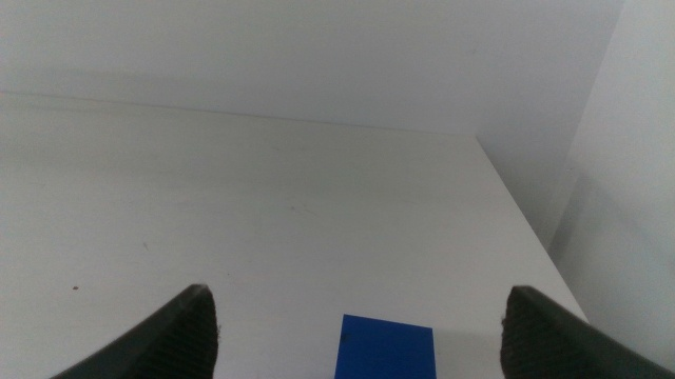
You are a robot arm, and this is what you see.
Q1. Which sits closer to the camera, the spot at (304, 235) or the blue cube at (387, 345), in this frame?
A1. The blue cube at (387, 345)

Q2. Which sits closer to the camera, the spot at (594, 259) or the spot at (79, 316), in this frame?
A2. The spot at (79, 316)

Q3. Which sits closer to the camera, the spot at (23, 168) or the spot at (462, 173), in this frame?
A3. The spot at (23, 168)

